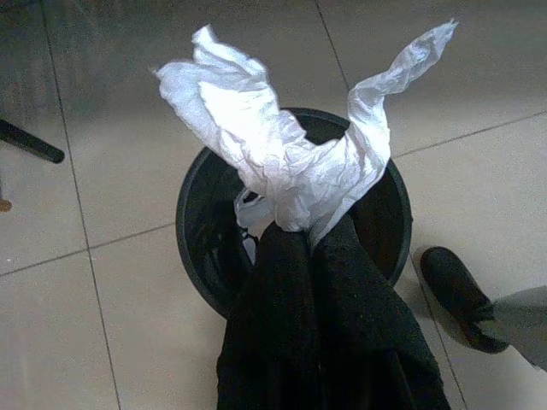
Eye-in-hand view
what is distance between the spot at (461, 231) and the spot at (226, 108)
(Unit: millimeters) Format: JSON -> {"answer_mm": 626}
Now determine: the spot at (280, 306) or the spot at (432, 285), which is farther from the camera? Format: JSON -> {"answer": "spot at (432, 285)"}
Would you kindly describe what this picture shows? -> A dark gripper holds a crumpled white tissue over a round black bin on a tiled floor, with someone's dark shoe and grey trouser leg visible on the right.
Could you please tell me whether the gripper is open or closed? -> The gripper is closed, with its fingers pinched around a crumpled white item.
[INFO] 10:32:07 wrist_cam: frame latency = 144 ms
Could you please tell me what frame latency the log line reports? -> The reported frame latency is 144 ms.
